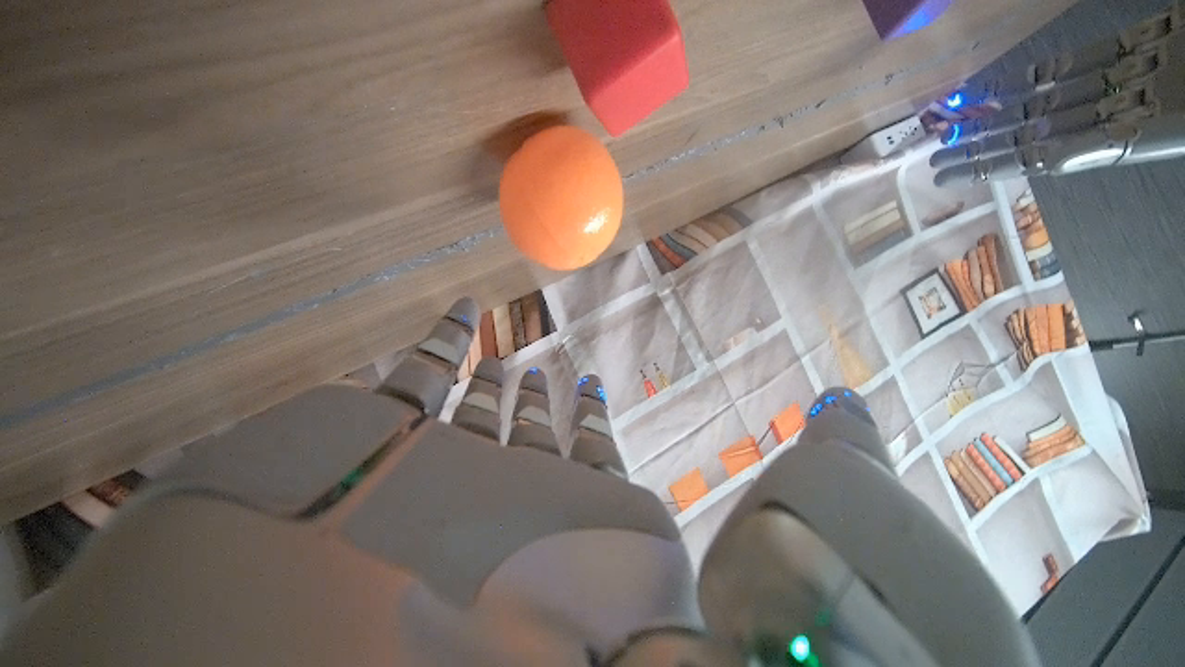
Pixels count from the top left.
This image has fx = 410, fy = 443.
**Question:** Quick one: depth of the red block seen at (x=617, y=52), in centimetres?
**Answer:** 15.1

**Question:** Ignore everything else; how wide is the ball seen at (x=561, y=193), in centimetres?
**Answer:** 7.1

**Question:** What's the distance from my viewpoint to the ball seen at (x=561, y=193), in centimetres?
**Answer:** 21.4

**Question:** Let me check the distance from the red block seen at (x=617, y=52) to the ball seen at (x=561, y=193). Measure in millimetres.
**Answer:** 73

